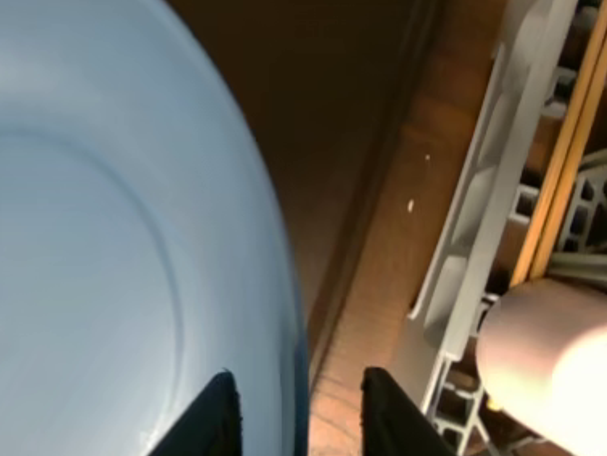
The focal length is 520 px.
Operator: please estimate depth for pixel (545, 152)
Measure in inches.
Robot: About 11.4 inches.
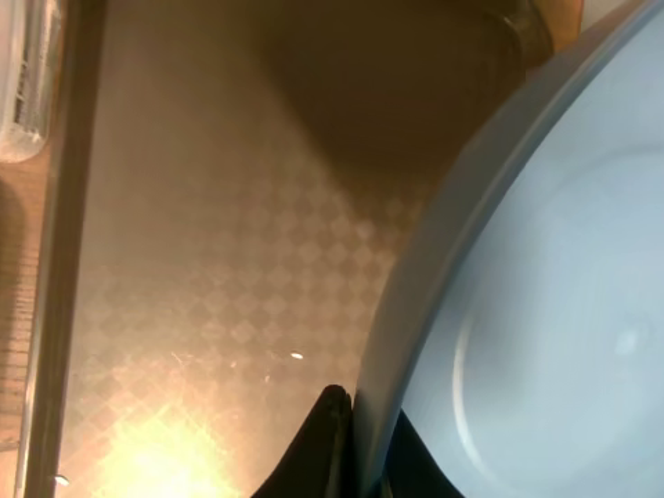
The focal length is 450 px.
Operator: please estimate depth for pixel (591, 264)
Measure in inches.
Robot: About 4.4 inches.
